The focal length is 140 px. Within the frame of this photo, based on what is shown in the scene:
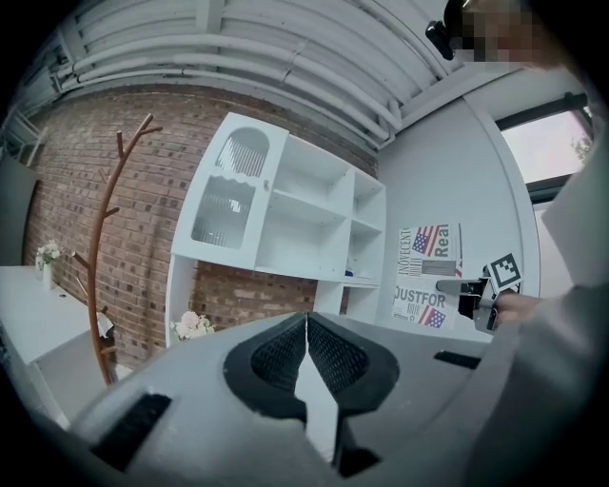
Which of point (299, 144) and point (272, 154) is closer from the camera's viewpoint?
point (272, 154)

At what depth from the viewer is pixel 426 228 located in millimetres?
319

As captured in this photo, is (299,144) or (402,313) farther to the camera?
(299,144)

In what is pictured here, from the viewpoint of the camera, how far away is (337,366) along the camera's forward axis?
2.77 inches

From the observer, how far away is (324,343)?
0.085m

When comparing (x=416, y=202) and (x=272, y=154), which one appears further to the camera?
(x=416, y=202)

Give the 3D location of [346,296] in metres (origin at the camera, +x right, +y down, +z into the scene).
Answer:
(0.294, 0.375, 0.947)

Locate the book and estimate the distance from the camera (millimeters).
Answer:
(428, 277), 289 millimeters

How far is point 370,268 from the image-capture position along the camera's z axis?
0.817 metres

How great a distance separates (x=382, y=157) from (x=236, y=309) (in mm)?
1898

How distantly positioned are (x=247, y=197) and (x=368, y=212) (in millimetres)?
783

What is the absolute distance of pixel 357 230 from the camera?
868mm

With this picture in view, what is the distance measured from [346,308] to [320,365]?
0.961m

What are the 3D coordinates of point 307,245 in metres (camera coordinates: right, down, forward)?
(0.018, 0.019, 0.851)

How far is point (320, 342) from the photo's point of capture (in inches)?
3.53

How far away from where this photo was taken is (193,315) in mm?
420

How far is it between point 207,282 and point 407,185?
5.297 feet

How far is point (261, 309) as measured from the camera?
0.785 metres
